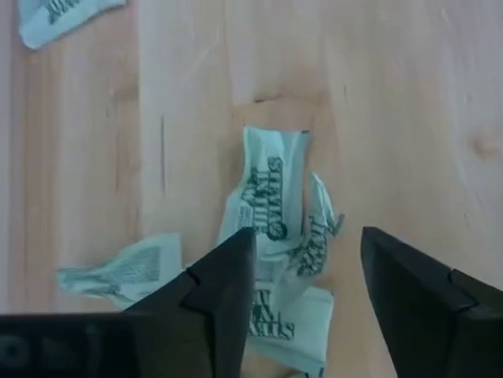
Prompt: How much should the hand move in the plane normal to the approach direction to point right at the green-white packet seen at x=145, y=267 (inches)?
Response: Left: 2.7in; down: 1.0in.

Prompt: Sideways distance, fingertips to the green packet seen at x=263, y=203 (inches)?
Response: Left: 0.7in.

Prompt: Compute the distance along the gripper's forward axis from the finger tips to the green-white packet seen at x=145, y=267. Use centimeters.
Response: About 2.5cm.

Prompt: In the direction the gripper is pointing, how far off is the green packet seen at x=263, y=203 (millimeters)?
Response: About 30mm.

